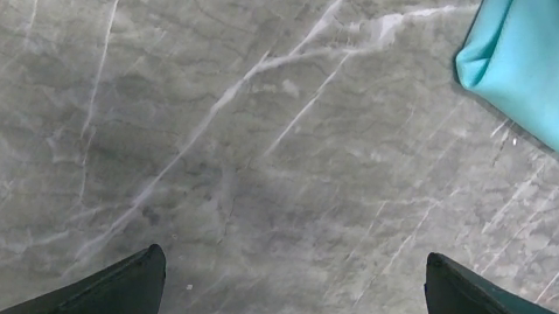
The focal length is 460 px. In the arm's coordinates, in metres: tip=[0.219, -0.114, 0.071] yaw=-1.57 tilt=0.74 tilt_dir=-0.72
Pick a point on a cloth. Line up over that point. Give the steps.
Cloth: at (554, 54)
Going straight down, the gripper lands at: (224, 206)
Gap right in the image: about 0.171 m
Gap up in the image: about 0.063 m
Image right, in the arm's axes = (cos(yaw), sin(yaw)) = (cos(-1.57), sin(-1.57)) = (0.001, -1.000)
Image up, in the arm's axes = (-sin(yaw), cos(yaw)) = (1.000, 0.001)
Move = gap right * image right + gap up * image up = 0.171 * (0.001, -1.000) + 0.063 * (1.000, 0.001) = (0.063, -0.171) m
New position = tip + move = (0.219, -0.114) + (0.063, -0.171) = (0.282, -0.285) m
Distance to move = sqrt(0.063^2 + (-0.171)^2) = 0.182 m
Lined up before moving (within 0.02 m)? 0.182 >= 0.02, so no
